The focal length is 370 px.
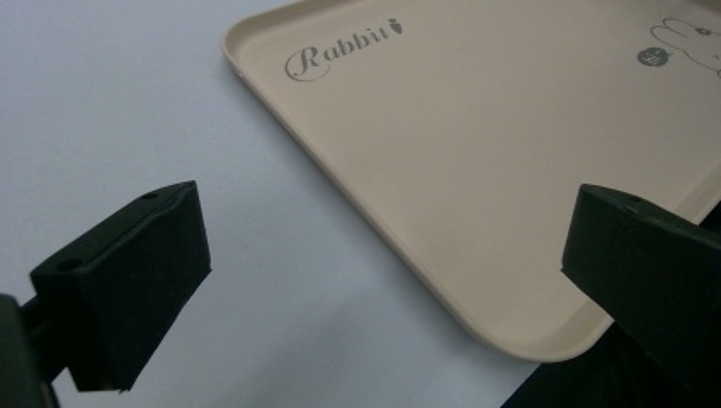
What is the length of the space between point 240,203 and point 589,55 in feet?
0.879

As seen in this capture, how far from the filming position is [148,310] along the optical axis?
70 mm

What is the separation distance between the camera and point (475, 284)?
0.163 metres

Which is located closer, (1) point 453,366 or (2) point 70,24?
(1) point 453,366

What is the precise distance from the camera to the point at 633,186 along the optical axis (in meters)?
0.204

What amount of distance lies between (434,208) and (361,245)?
4.2cm

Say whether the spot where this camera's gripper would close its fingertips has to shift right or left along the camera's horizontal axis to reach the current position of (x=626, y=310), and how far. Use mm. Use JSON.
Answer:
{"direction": "right", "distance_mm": 46}

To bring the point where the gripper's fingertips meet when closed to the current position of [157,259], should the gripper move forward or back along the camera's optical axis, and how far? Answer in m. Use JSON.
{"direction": "back", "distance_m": 0.039}

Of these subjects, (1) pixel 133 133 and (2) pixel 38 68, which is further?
(2) pixel 38 68

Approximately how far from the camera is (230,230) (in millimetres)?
173

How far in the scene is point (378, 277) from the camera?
0.540 ft

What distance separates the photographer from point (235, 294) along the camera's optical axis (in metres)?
0.156

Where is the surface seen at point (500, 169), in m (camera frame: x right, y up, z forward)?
(0.077, 0.019, 0.203)

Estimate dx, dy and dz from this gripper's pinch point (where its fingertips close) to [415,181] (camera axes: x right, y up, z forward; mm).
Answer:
(19, 14, 83)

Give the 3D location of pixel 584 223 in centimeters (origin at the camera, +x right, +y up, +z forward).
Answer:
(5.3, -0.5, 8.7)

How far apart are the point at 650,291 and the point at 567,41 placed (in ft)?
0.883

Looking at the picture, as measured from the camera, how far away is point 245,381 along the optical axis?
0.138m

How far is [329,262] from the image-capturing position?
0.549 ft

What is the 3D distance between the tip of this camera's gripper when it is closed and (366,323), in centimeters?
6.3

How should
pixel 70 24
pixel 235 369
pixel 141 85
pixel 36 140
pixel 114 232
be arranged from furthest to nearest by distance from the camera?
pixel 70 24 > pixel 141 85 > pixel 36 140 > pixel 235 369 > pixel 114 232

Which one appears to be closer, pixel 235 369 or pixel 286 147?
pixel 235 369

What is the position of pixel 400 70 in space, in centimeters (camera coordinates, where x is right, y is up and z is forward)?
(2.6, 8.9, 24.5)

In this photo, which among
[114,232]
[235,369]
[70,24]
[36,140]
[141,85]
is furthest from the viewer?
[70,24]

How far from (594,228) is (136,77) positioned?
0.840 feet

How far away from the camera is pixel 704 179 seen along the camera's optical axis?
0.688 ft

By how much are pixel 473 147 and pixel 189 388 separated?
180 millimetres

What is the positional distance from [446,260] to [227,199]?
110 mm
